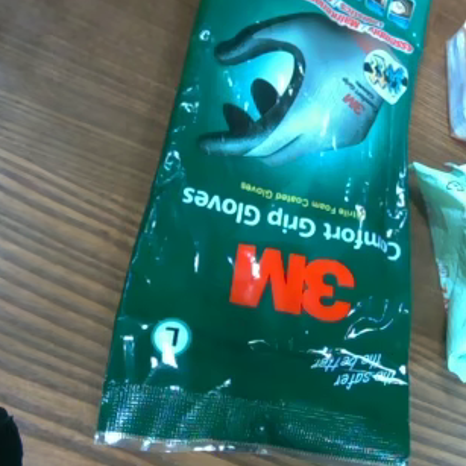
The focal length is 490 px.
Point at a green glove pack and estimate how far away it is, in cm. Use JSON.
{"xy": [257, 366], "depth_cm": 21.5}
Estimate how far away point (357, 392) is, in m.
0.228
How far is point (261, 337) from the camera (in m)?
0.219
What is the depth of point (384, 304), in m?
0.242
